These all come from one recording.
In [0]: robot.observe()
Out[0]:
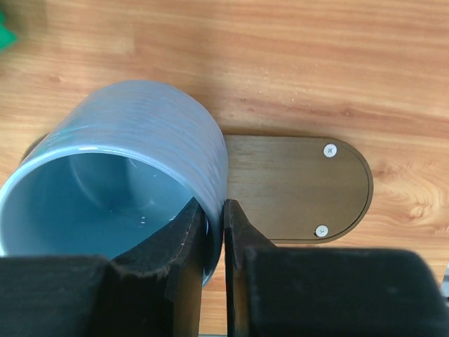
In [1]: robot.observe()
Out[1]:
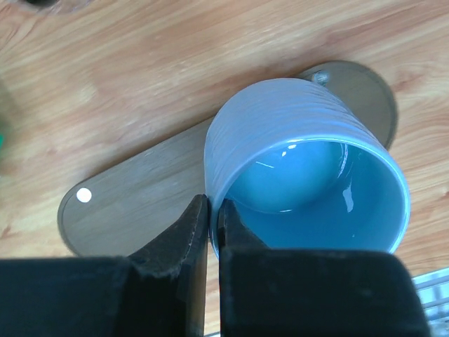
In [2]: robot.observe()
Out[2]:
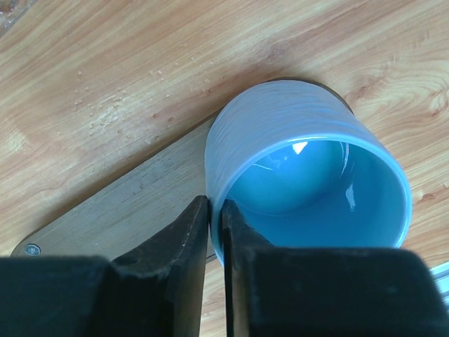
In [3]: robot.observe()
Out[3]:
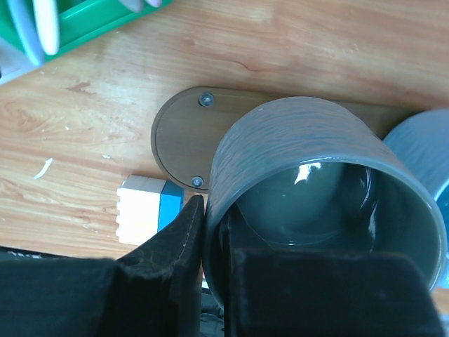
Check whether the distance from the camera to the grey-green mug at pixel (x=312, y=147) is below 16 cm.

yep

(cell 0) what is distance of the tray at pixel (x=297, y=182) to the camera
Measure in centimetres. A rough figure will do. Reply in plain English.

The depth of the tray at pixel (x=297, y=182) is 27 cm.

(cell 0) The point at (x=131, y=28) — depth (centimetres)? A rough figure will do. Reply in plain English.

Looking through the camera, the point at (x=131, y=28) is about 25 cm away.

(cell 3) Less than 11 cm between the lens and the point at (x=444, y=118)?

nope

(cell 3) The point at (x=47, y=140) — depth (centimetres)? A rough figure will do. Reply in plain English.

The point at (x=47, y=140) sits 30 cm from the camera.

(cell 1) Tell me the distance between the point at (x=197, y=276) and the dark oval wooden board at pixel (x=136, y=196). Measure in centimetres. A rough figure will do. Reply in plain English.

The real-world distance between the point at (x=197, y=276) and the dark oval wooden board at pixel (x=136, y=196) is approximately 20 cm.

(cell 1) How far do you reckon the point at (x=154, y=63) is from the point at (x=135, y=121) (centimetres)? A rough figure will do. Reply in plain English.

Taking depth into account, the point at (x=154, y=63) and the point at (x=135, y=121) are 5 cm apart.

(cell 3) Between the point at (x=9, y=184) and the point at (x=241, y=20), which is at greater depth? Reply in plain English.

Between the point at (x=9, y=184) and the point at (x=241, y=20), the greater distance from the camera belongs to the point at (x=9, y=184).

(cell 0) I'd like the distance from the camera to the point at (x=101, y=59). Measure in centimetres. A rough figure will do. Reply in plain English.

The point at (x=101, y=59) has a depth from the camera of 26 cm.

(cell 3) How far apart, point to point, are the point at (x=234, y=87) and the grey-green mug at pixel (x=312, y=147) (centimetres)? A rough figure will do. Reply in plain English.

A straight line from the point at (x=234, y=87) to the grey-green mug at pixel (x=312, y=147) would be 19 cm long.

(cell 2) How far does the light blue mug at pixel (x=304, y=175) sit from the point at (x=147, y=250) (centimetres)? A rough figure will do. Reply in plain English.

The estimated distance from the light blue mug at pixel (x=304, y=175) to the point at (x=147, y=250) is 14 cm.

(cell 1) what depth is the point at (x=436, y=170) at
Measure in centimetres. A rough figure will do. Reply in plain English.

Looking through the camera, the point at (x=436, y=170) is about 27 cm away.

